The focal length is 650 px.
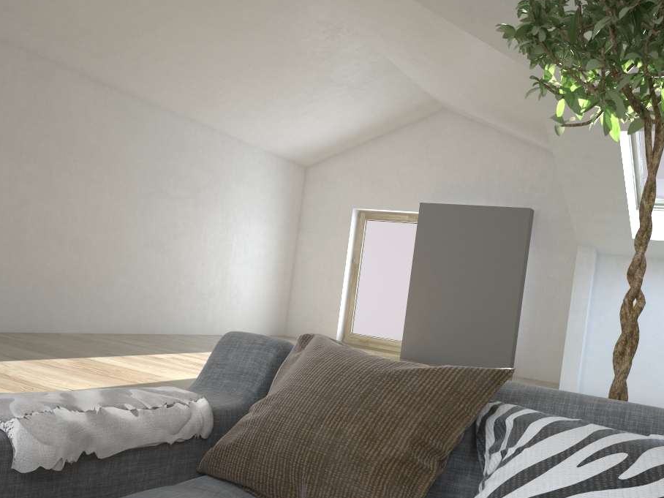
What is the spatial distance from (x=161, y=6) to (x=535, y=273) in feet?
18.0

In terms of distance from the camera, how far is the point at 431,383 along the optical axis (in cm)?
119

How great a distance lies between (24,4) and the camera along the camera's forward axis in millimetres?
6142

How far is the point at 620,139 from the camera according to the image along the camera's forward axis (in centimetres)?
557

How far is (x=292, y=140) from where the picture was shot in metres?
9.74

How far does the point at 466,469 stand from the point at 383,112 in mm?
8527

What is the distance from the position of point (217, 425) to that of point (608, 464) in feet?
2.70

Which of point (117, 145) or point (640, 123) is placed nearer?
point (640, 123)

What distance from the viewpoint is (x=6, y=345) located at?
578 centimetres

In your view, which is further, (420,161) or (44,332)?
(420,161)

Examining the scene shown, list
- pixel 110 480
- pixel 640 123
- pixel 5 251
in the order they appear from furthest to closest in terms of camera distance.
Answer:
1. pixel 5 251
2. pixel 640 123
3. pixel 110 480

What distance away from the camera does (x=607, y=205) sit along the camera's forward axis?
21.3ft

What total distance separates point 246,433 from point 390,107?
329 inches

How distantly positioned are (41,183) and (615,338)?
642 centimetres

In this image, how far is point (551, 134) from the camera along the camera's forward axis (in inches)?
229

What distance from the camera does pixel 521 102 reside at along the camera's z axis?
257 inches

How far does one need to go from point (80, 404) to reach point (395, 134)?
361 inches

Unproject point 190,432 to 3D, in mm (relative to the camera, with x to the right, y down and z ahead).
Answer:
(-288, 374, 1320)

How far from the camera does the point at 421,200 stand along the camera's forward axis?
31.6 feet

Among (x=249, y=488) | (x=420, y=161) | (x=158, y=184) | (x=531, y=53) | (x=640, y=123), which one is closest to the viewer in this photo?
(x=249, y=488)

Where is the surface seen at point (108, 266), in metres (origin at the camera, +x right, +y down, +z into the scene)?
(-2.55, 0.21, 7.68)

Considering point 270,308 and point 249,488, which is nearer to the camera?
point 249,488

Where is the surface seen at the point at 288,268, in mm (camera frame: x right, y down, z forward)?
(-697, 325, 10589)
